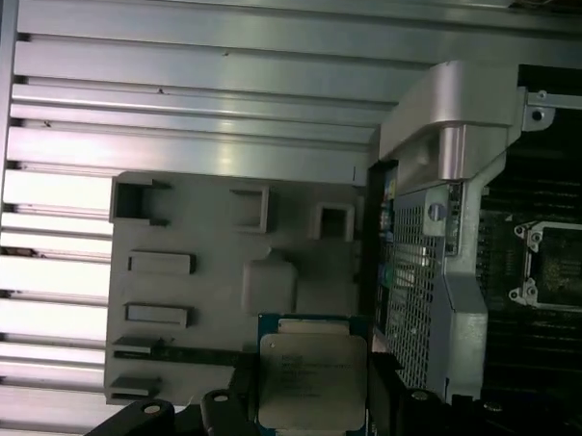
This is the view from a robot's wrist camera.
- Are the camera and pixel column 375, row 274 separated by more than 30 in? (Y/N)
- N
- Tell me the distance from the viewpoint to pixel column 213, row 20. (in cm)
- approximately 34.1 cm
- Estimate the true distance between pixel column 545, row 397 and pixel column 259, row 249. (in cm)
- approximately 28.1 cm
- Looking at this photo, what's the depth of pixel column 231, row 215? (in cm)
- approximately 33.3 cm
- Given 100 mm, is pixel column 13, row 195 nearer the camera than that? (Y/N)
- N
